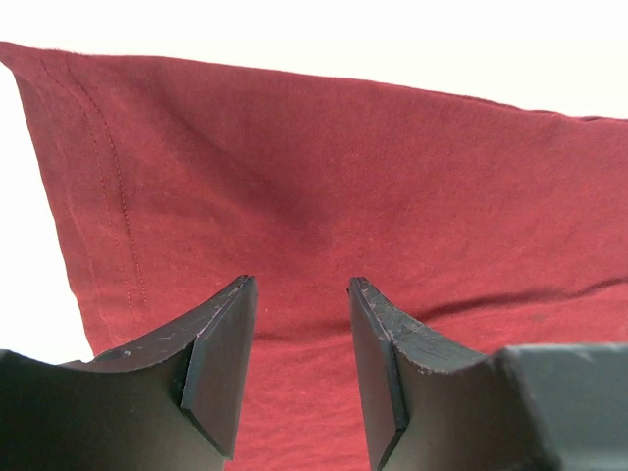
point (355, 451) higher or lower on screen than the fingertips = lower
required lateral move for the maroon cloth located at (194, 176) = left
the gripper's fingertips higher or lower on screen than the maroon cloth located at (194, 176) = lower
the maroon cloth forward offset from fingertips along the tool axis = 0.033 m
